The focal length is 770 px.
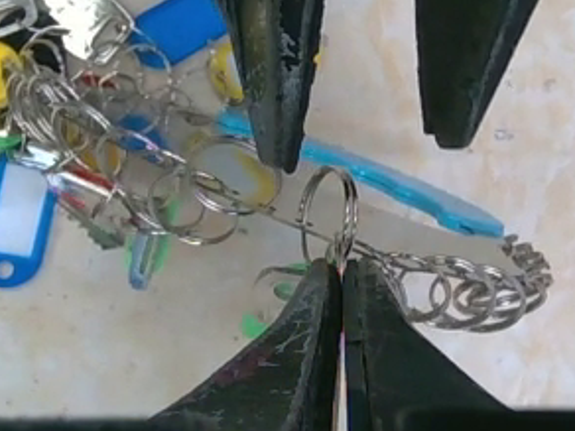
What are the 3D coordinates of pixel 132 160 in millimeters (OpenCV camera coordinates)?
(-54, -20, 280)

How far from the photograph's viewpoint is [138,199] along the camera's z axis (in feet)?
0.922

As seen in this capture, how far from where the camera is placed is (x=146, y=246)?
28.9cm

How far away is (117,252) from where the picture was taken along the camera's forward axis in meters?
0.286

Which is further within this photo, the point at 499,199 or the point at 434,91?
the point at 499,199

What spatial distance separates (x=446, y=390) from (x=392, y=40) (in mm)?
263

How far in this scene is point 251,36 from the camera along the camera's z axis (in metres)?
0.134

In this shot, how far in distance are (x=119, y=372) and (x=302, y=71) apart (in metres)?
0.187

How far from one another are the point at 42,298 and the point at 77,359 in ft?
0.081

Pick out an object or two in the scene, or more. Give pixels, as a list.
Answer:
- keyring (349,213)

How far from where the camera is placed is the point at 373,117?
1.062ft

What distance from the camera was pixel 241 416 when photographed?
0.257 ft

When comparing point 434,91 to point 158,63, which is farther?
point 158,63

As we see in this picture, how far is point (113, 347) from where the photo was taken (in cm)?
28.6

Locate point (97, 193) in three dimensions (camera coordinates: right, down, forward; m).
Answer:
(-0.065, -0.008, 0.277)

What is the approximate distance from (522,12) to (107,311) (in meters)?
0.200

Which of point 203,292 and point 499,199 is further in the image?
point 499,199

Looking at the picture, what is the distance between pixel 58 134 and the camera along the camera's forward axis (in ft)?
0.860
